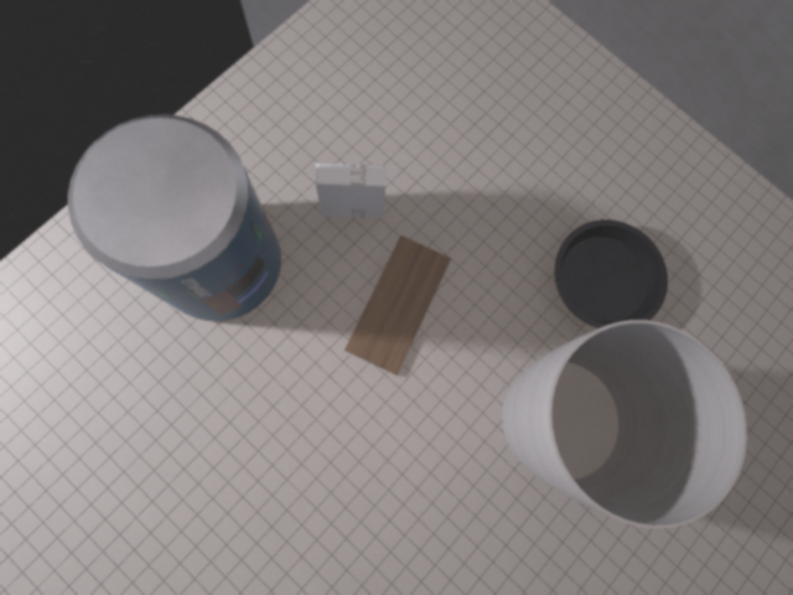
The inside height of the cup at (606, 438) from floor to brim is 10.1 centimetres.
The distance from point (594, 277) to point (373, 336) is 14.4 centimetres.
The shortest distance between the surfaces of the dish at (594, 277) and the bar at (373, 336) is 6.3 centimetres.
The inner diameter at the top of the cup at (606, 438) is 8.2 centimetres.
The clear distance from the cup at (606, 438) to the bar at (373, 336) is 6.3 centimetres.
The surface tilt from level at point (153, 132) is 0°.
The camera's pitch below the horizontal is 77°.
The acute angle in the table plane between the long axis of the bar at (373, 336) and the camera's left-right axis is 65°.
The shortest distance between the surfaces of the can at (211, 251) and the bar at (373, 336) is 5.4 centimetres.
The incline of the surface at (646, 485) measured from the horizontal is 86°.
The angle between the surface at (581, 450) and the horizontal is 0°.
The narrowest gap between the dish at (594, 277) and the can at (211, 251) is 16.6 centimetres.
